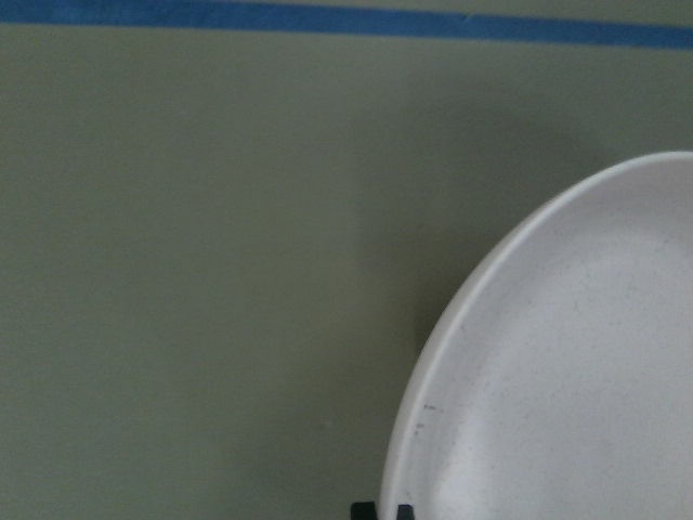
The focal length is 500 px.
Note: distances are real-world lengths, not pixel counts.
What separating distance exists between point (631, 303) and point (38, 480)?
0.720 feet

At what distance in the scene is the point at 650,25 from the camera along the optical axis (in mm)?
215

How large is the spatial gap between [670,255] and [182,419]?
0.188m

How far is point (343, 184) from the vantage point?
18.8 cm

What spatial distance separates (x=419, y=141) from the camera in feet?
0.635

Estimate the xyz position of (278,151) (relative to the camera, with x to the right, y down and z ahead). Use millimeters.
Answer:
(-25, -40, 181)

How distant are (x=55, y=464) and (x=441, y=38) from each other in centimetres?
20.7

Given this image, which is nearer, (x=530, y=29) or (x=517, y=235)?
(x=517, y=235)

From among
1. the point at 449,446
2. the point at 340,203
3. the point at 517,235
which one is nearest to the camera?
the point at 517,235

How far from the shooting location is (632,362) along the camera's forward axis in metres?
0.185

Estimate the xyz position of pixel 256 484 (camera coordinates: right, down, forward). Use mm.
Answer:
(-34, 84, 190)

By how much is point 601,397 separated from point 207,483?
0.147 m

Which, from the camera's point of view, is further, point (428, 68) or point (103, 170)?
point (428, 68)

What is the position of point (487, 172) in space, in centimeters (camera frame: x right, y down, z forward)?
(5.6, -3.6, 20.2)

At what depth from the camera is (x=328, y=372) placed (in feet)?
0.634

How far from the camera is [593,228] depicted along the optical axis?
0.168 m

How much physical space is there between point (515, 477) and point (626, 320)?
69 mm

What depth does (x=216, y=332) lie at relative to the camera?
0.596 ft

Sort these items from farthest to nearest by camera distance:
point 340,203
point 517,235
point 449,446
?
point 340,203, point 449,446, point 517,235

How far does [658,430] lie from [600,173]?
10.9cm

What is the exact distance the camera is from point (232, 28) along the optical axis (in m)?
0.173

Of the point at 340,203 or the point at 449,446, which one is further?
the point at 340,203

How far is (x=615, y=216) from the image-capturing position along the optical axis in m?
0.169
